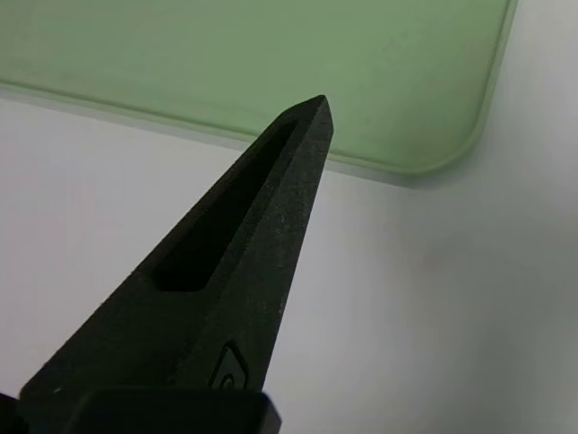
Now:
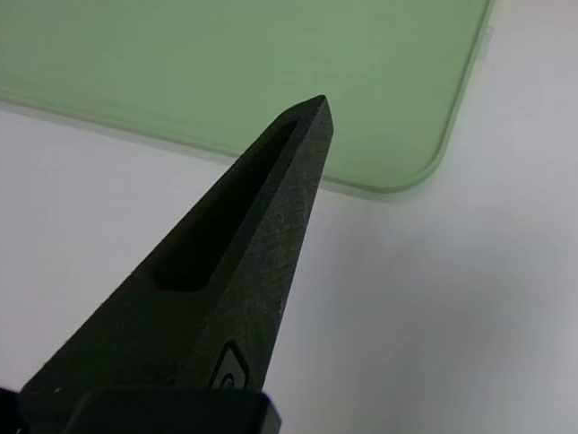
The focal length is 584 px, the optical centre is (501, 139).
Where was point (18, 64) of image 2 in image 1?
[21, 45]
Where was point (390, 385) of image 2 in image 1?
[431, 407]
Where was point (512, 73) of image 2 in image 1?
[565, 13]
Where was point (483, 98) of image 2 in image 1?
[530, 47]
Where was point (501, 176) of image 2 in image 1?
[555, 147]
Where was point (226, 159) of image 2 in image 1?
[238, 142]
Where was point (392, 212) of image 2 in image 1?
[425, 199]
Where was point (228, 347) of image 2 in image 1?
on the gripper
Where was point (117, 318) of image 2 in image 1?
on the gripper
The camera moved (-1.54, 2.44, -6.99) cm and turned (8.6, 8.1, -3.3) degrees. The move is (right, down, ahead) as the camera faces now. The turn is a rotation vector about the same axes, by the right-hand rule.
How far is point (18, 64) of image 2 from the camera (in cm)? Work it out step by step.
In image 1: (21, 45)
Lens distortion: too large to triangulate
Depth: about 37.6 cm
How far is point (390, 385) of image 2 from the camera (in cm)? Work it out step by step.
In image 1: (431, 407)
Lens distortion: small
Corrected for the turn = (431, 407) rotated by (-8.6, -8.1, 3.3) degrees = (315, 525)
Parallax in y = 525 - 385 = 140 px
Pixels from centre = 525 - 139 = 386 px
Depth = (focal length * move down - pixels from centre * move ahead) / parallax = (584 * 2.44 - 386 * (-6.99)) / 140 = (1424.96 - (-2698.14)) / 140 = 4123.1 / 140 = 29.5 cm
